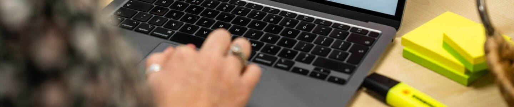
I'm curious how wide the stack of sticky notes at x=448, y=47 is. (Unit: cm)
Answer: 8.1
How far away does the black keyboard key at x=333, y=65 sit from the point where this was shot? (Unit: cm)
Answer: 76.2
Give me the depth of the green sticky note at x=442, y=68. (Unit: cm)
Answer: 76.0
